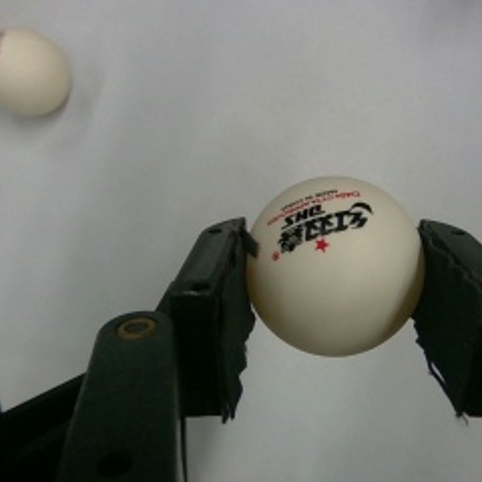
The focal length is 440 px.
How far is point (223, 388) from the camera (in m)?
0.07
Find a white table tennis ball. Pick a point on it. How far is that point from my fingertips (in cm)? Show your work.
Where the fingertips would meet: at (328, 270), depth ≈ 11.4 cm
White table tennis ball: at (336, 266), depth ≈ 7.4 cm
Forward = object depth - fingertip depth = 7.4 - 11.4 = -4.0 cm
Right of the fingertips ≈ -0.2 cm
Down from the fingertips ≈ -0.3 cm
Total distance = √(forward² + right² + down²) = √((-4.0)² + (-0.2)² + (-0.3)²) = 4.0 cm
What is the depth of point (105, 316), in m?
0.22
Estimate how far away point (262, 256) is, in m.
0.08
